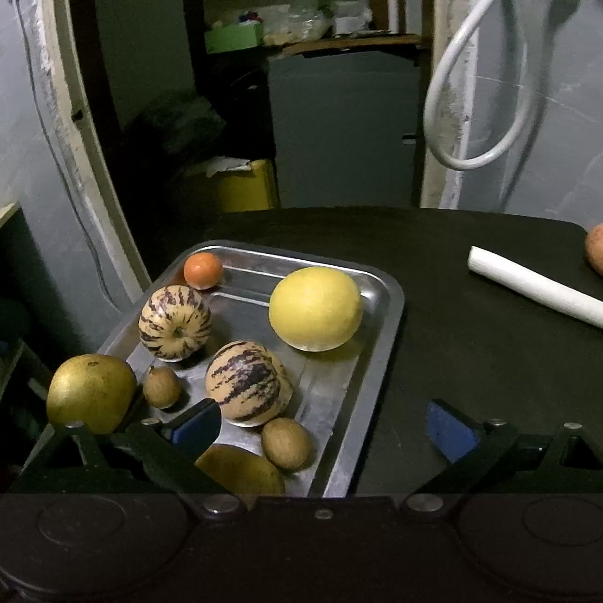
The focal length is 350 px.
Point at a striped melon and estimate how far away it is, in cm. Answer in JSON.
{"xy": [248, 383], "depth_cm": 17.5}
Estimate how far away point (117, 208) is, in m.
0.679
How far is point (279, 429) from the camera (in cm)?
18.2
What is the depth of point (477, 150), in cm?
54.8
